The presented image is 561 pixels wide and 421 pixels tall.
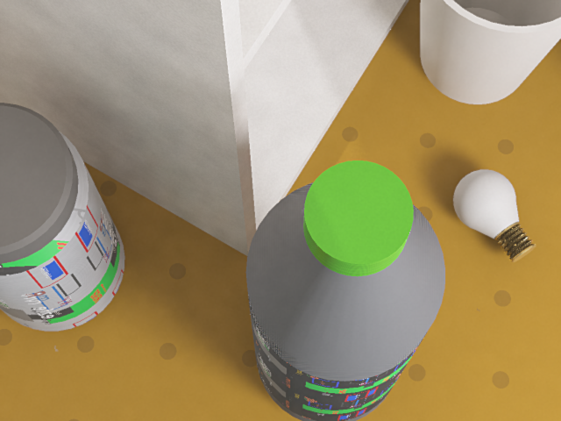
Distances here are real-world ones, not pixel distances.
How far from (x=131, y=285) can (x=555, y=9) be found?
0.236 m

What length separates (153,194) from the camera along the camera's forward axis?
1.638 feet

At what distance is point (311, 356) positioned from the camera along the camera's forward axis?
0.340 m

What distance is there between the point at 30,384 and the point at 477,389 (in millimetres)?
204

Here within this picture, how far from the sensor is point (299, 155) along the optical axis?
512mm

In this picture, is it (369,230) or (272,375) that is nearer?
(369,230)

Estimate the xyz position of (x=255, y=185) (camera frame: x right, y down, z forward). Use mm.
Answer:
(-12, -12, 507)

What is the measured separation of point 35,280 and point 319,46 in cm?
19.9

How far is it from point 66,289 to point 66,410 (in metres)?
0.075

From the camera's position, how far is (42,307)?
0.444 meters

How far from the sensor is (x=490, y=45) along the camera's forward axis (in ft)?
1.477

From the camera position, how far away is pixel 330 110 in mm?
519

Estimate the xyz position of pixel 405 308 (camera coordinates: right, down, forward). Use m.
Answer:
(0.039, 0.030, 0.329)

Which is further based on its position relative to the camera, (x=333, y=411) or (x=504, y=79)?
(x=504, y=79)

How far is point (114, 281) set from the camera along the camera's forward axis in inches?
18.95

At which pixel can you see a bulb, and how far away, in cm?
(492, 210), 48.4 cm

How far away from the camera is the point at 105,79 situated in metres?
0.386

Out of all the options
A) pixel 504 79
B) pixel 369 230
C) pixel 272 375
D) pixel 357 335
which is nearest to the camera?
pixel 369 230
